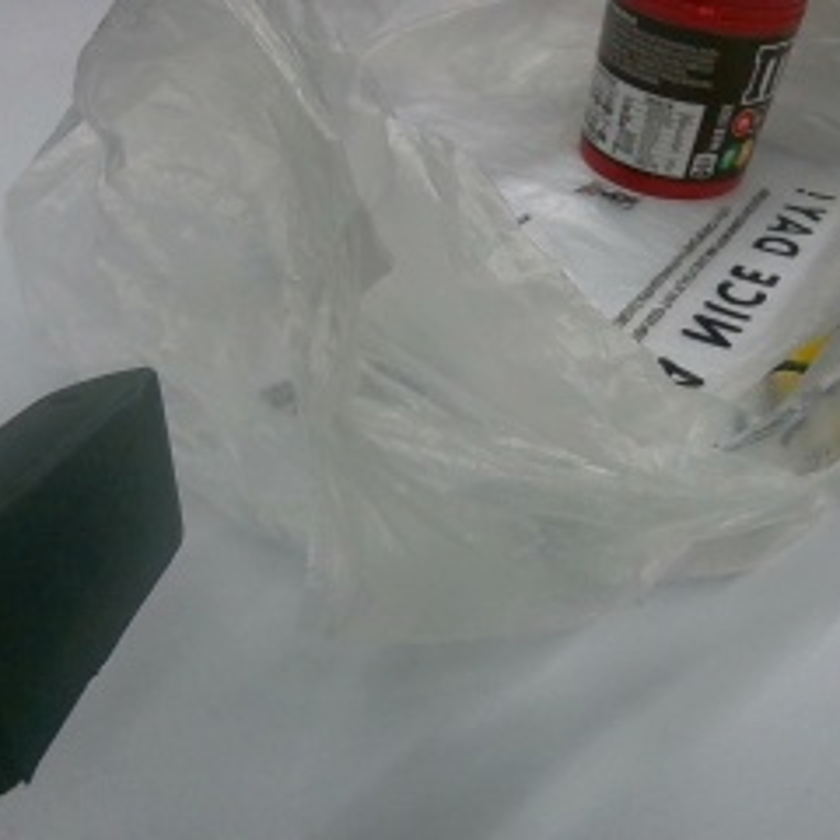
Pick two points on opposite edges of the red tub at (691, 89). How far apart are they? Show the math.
True size ≈ 6.0 cm
Opposite edges: (596, 73), (768, 106)
Size in the image = sqrt((768 - 596)^2 + (106 - 73)^2) = 175 px
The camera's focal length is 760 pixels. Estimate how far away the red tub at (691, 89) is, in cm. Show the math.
Distance from the camera = focal length * true size / size in the image = 760 * 6.0 / 175 = 26.1 cm
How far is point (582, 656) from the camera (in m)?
0.150
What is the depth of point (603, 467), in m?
0.129
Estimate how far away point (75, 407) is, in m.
0.075
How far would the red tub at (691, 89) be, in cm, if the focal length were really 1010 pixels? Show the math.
Distance from the camera = focal length * true size / size in the image = 1010 * 6.0 / 175 = 34.6 cm
